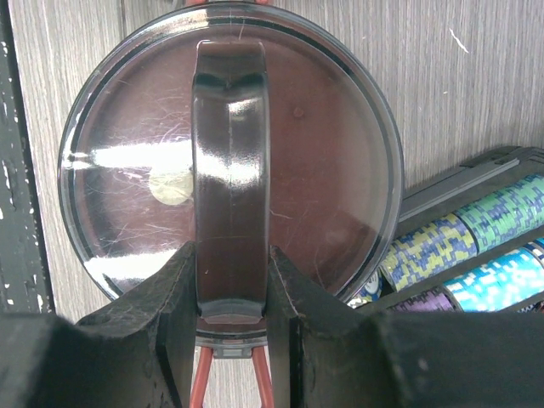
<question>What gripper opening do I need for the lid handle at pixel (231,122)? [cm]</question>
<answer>2.3cm</answer>
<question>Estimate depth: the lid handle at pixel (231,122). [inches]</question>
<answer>4.4in</answer>
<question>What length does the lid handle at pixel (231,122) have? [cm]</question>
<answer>10.1cm</answer>
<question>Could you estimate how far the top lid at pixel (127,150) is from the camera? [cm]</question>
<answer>15.0cm</answer>
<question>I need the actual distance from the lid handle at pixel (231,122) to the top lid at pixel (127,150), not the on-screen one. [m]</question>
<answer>0.059m</answer>
